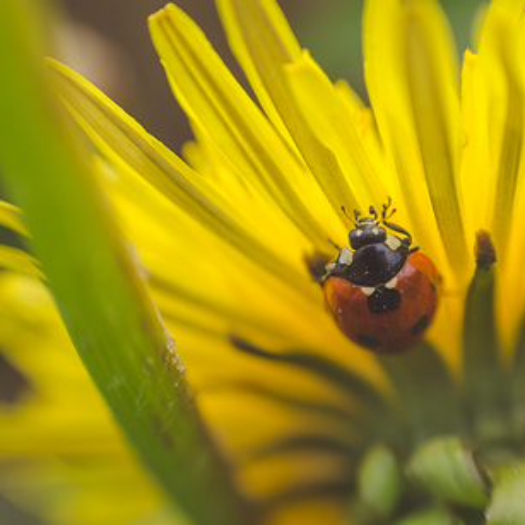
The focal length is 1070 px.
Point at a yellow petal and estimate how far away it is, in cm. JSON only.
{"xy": [161, 168], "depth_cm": 4.4}
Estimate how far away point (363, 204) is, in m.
0.045
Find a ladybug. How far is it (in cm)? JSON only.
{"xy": [382, 286], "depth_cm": 4.9}
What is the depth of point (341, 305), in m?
0.047
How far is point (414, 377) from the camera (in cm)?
5.1
